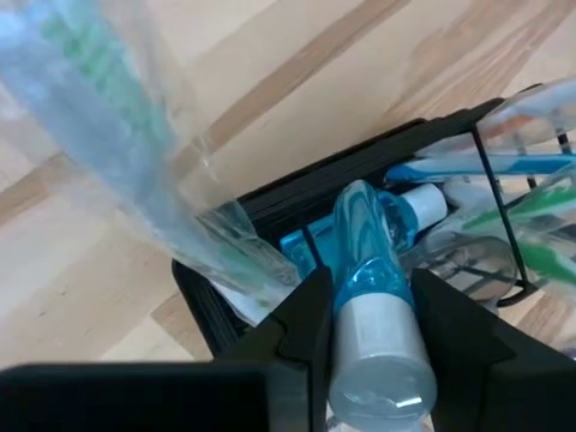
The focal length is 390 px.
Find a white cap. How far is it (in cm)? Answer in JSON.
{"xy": [384, 379], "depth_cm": 7.5}
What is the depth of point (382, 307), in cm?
8.6
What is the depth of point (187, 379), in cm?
3.5
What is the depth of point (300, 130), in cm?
22.3
